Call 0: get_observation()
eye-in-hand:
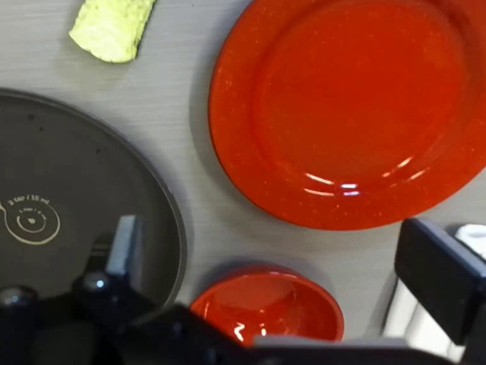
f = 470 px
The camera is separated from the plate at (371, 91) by 16.7in.
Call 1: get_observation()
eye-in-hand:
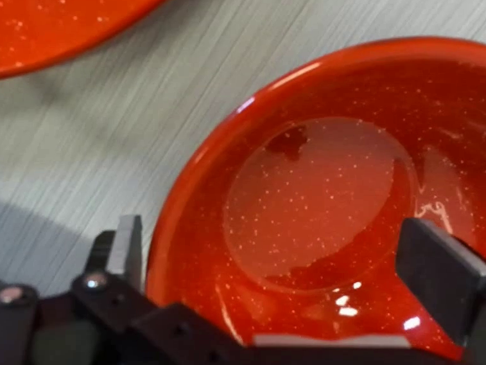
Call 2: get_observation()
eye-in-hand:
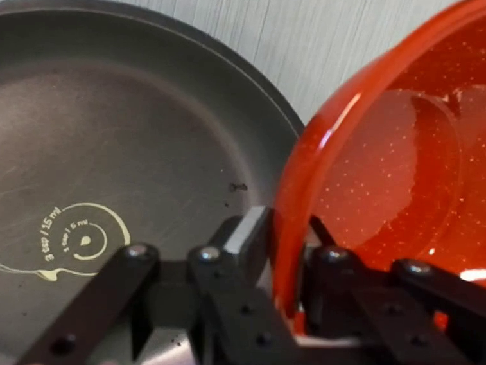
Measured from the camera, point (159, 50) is 10.1in away.
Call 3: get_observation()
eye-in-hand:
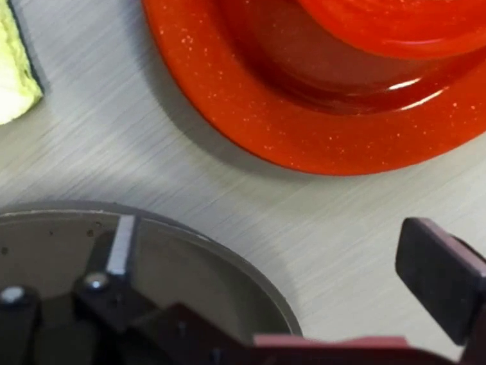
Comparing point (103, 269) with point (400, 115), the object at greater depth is point (400, 115).
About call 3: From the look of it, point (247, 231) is 12.9in from the camera.
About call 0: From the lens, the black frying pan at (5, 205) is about 17.6in away.
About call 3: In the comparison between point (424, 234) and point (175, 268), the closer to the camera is point (424, 234).
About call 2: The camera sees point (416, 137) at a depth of 8.7in.
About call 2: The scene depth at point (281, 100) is 10.1in.
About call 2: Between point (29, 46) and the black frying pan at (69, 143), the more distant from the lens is the black frying pan at (69, 143).
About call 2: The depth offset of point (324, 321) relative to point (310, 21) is -6.8in.
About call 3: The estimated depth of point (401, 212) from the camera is 13.9in.
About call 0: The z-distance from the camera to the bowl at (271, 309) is 21.6in.
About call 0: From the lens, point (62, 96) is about 15.9in away.
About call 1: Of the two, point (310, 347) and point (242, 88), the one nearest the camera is point (310, 347).
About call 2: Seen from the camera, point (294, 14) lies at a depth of 11.7in.
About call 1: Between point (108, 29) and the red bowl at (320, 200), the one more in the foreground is point (108, 29).
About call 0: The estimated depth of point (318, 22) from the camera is 15.4in.
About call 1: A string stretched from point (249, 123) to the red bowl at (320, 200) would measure 3.5in.
